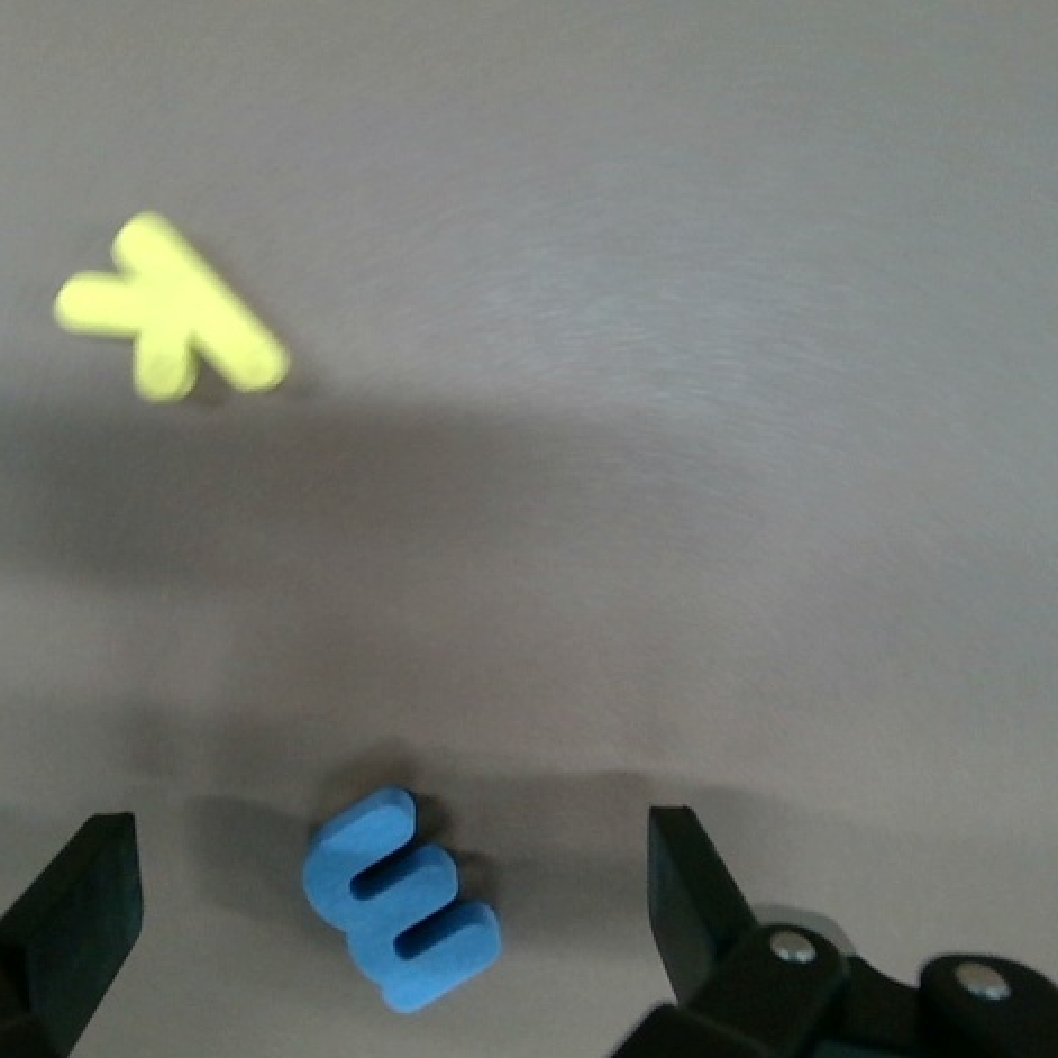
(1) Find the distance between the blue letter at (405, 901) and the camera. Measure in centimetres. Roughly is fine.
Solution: 15 centimetres
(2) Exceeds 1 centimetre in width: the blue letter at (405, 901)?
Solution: yes
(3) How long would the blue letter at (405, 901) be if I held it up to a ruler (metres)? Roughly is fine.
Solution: 0.04 metres
